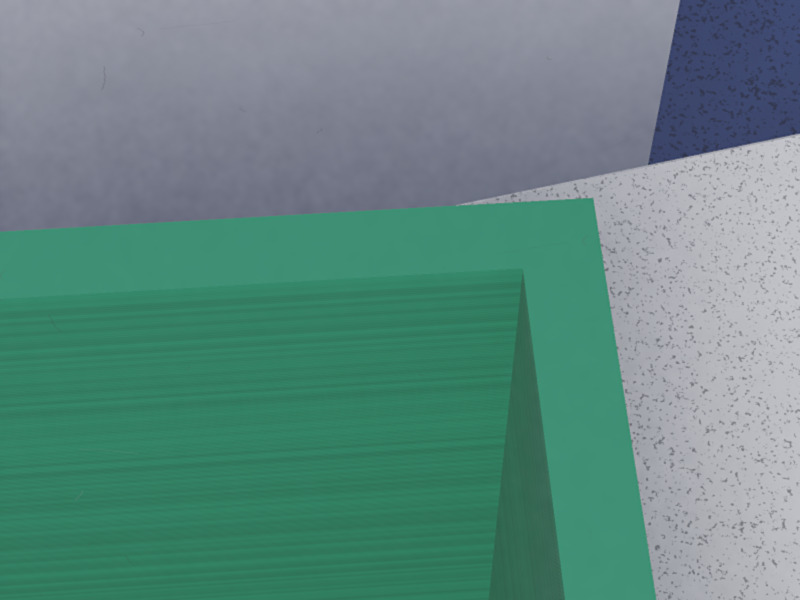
How far apart, point to point, are pixel [37, 430] and pixel [459, 597], in centimeters? Digits only.
=> 12.1
How far apart, point to point, are pixel [547, 532] and pixel [621, 429], in centimeters? Digits only.
=> 2.0
How far apart, point to point, are pixel [350, 283] and pixel [61, 380], in centimeters? Digits only.
=> 5.7
What's the distance from my viewpoint to pixel [37, 430], in centimeters? Digits only.
=> 32.3
What is the depth value of pixel [547, 532], in centimeters? Digits only.
=> 27.5
does pixel [61, 380] exceed 80 cm in distance from the camera
Return a boolean.
=> false
Has pixel [242, 302] got more than 20 cm of space between it and the camera? Return a boolean.
=> true
What's the camera depth reading for pixel [350, 283], in centimeters? Digits only.
=> 28.9
